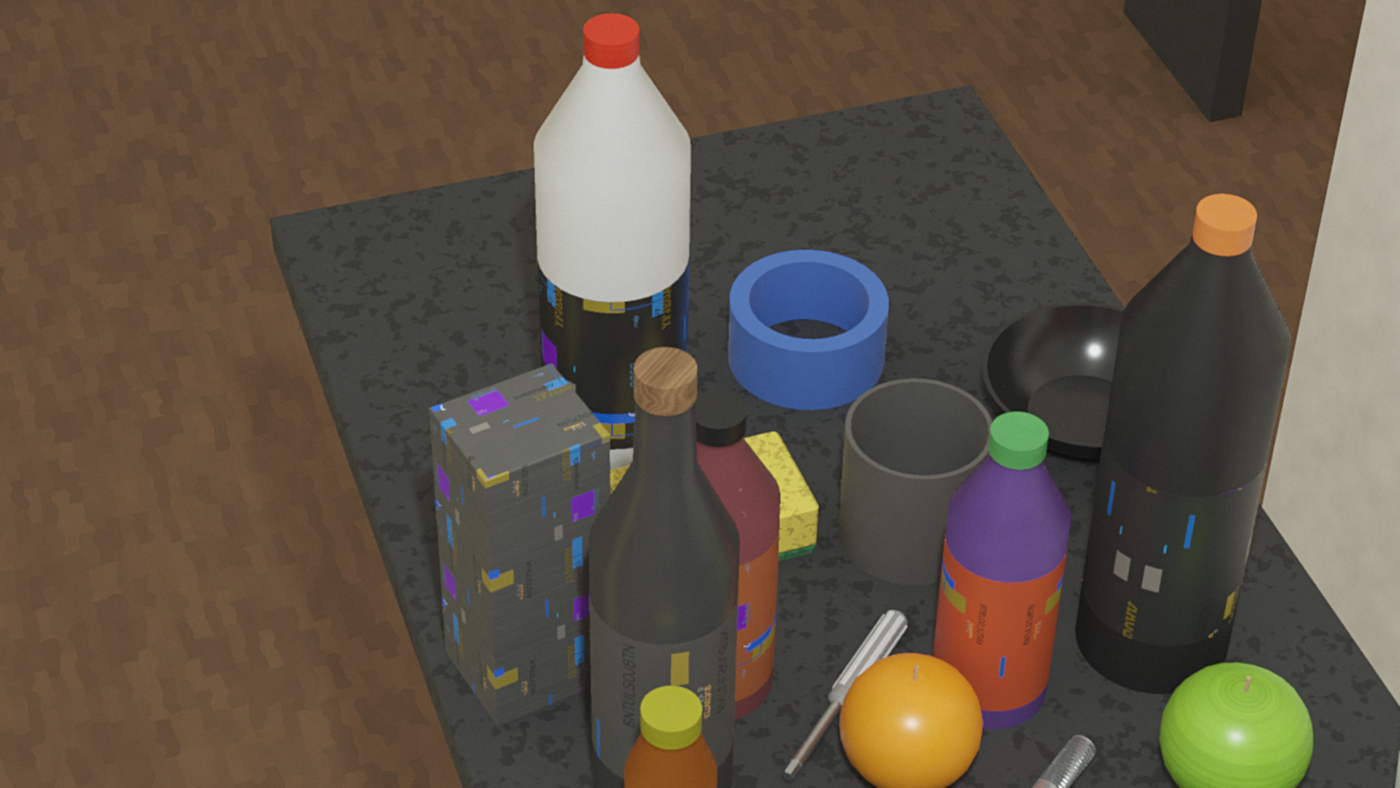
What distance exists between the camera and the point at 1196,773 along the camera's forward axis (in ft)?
4.855

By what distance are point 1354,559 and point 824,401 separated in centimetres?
74.0

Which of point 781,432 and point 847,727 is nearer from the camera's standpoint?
point 847,727

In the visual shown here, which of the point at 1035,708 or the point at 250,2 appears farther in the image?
the point at 250,2

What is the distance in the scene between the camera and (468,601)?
1522 mm

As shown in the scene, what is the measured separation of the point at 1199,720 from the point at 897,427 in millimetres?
284

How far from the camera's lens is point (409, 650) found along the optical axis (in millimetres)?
2804

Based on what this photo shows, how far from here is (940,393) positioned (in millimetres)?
1647

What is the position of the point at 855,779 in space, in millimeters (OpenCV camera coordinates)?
(85, 211, 1529)

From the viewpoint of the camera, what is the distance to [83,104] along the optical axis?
3.483 m

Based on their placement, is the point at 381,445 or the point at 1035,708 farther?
the point at 381,445

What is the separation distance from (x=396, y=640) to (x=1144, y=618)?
1391mm

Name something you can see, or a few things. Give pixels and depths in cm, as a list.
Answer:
- bottle (662,578): 137.1 cm
- bolt (1067,764): 151.5 cm

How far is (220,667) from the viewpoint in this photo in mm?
2783

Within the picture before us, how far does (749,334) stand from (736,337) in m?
0.019

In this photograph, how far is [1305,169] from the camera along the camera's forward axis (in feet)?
11.216

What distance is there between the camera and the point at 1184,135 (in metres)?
3.467

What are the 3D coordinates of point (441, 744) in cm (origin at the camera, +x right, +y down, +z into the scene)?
(-25.1, 34.0, 271.2)
